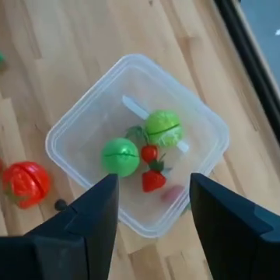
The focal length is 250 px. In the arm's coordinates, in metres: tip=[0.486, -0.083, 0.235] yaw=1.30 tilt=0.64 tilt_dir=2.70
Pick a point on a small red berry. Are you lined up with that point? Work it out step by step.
Small red berry: pixel (152, 180)
Where the gripper would land if lowered straight down: (118, 201)
Offset right in the picture ≈ 0.043 m
Offset up in the picture ≈ 0.027 m
Picture right, in the arm's axes = (cos(yaw), sin(yaw)) = (cos(1.30), sin(1.30)) = (0.267, 0.964)
Picture up, in the arm's axes = (-sin(yaw), cos(yaw)) = (-0.964, 0.267)
Move = offset right · picture right + offset up · picture up = 0.043 · (0.267, 0.964) + 0.027 · (-0.964, 0.267) = (-0.015, 0.049) m
Goal = tip + move = (0.486, -0.083) + (-0.015, 0.049) = (0.471, -0.034) m
Length of the move = √((-0.015)² + 0.049²) = 0.051 m
Lined up (within 0.02 m)? 0.051 ≥ 0.02, so no
